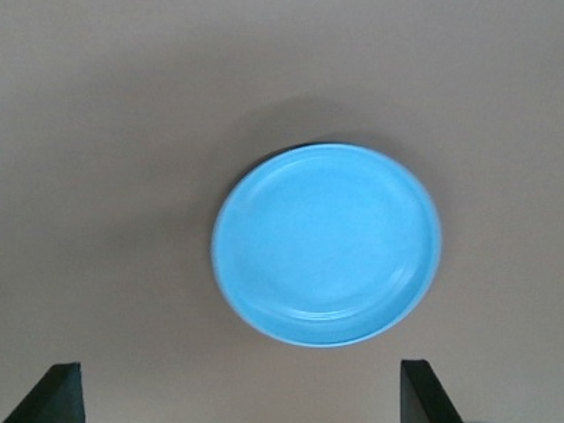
Need the left-right offset of the light blue plate seen at x=327, y=238 wrt the fingertips. 2.4 inches right.
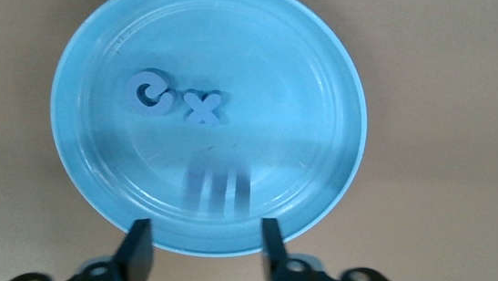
Need the left-right offset of the light blue plate seen at x=228, y=36 wrt the fingertips. 0.4 inches right.
